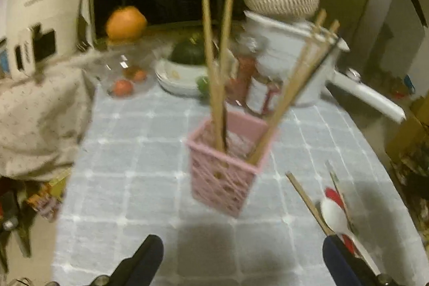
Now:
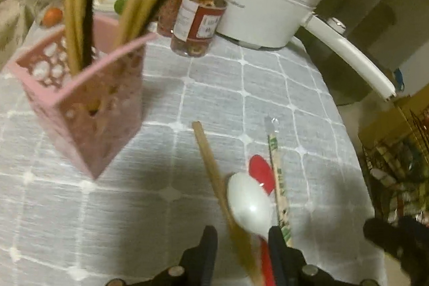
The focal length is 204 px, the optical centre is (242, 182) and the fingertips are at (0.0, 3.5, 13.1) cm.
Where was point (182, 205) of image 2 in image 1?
[297, 225]
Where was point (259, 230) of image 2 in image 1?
[343, 232]
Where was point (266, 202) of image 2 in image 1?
[343, 214]
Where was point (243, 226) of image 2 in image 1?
[336, 233]
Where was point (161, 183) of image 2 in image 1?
[281, 213]
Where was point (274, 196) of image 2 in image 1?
[344, 211]
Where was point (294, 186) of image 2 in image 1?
[353, 203]
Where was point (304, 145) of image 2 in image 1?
[352, 174]
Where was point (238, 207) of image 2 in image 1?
[330, 220]
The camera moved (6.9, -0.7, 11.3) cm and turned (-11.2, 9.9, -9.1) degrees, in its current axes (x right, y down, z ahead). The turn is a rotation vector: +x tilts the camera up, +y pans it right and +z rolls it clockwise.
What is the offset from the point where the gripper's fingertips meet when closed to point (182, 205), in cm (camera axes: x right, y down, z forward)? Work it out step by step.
Same point in image 1: (297, 225)
Lens distortion: small
Corrected for the turn = (297, 225) rotated by (11.2, -9.9, 9.1) degrees = (256, 189)
Parallax in x = 256 - 182 = 74 px
Pixels from centre = 256 - 242 = 14 px
Depth = (focal length * move right - pixels from centre * move ahead) / parallax = (204 * 6.9 - 14 * 11.3) / 74 = (1407.6 - 158.2) / 74 = 1249.4 / 74 = 16.9 cm
Right of the camera ≈ -5.1 cm
Down from the camera ≈ 2.0 cm
From the fingertips = (right, down, depth) - fingertips = (-5.1, 2.0, 16.9) - (0.0, 3.5, 13.1) = (-5.1, -1.5, 3.8) cm
Would closing now pinch that exact spot? no
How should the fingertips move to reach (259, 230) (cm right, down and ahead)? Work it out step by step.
Same point in image 1: (343, 232)
Lens distortion: too large to triangulate
Estimated depth ≈ 16.5 cm
Right of the camera = (x - centre x) * depth / focal length = (259 - 242) * 16.5 / 204 = 1.4 cm
Down from the camera = (y - centre y) * depth / focal length = (230 - 182) * 16.5 / 204 = 3.9 cm
From the fingertips = (right, down, depth) - fingertips = (1.4, 3.9, 16.5) - (0.0, 3.5, 13.1) = (1.4, 0.4, 3.4) cm
Would closing now pinch that exact spot? no
